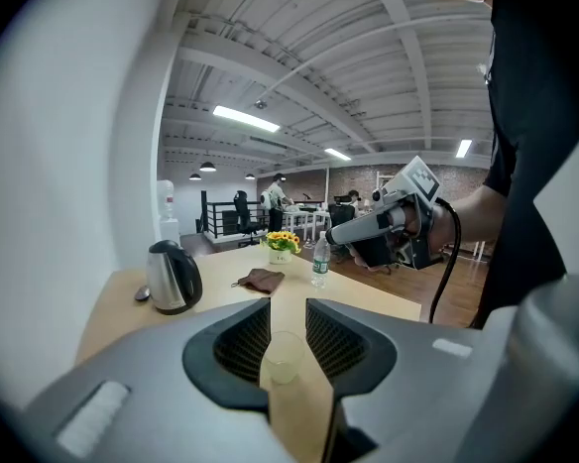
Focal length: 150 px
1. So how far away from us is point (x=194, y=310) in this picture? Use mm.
405
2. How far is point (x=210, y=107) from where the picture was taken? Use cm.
224.6
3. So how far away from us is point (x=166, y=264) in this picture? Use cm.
35.1
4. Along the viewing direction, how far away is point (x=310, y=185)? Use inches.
211.4
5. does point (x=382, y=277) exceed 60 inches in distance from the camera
yes
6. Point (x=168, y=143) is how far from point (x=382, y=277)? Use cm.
602.2
